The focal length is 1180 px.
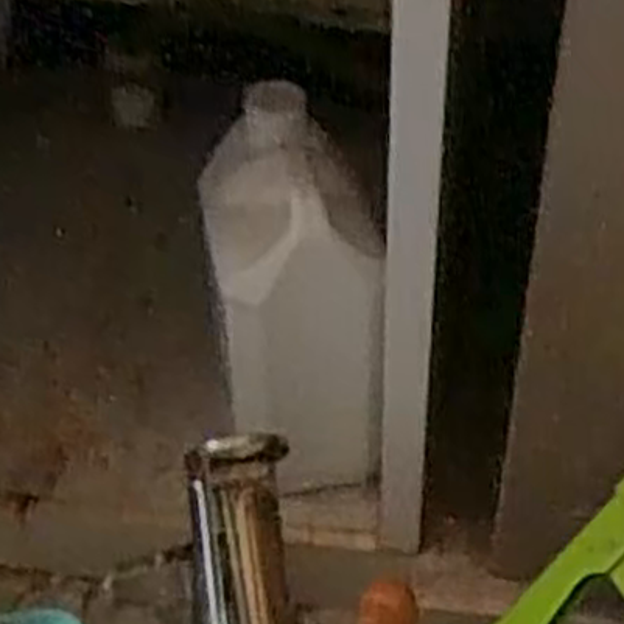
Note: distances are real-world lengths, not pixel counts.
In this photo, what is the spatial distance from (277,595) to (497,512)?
0.632ft

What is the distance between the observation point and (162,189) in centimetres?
75.9

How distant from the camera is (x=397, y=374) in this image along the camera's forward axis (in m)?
0.719

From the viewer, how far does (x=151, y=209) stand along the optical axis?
0.767m

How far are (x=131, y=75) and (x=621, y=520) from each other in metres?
0.384

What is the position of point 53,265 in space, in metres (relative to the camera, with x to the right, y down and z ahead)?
(-0.161, -0.027, 0.787)

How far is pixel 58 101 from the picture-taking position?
741mm

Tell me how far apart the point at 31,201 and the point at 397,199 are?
250 millimetres

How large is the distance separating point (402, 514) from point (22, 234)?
11.67 inches

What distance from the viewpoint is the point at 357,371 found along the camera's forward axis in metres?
0.722

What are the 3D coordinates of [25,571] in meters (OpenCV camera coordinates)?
(-0.191, 0.175, 0.811)

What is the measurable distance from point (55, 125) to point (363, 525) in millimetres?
309

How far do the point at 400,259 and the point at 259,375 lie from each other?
0.116 meters

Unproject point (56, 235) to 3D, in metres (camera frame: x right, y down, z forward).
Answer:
(-0.158, -0.046, 0.781)

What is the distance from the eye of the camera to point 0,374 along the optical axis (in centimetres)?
80.1

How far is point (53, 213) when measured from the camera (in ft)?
2.541

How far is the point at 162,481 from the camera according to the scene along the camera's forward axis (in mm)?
811

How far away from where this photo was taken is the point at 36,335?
80.0 cm
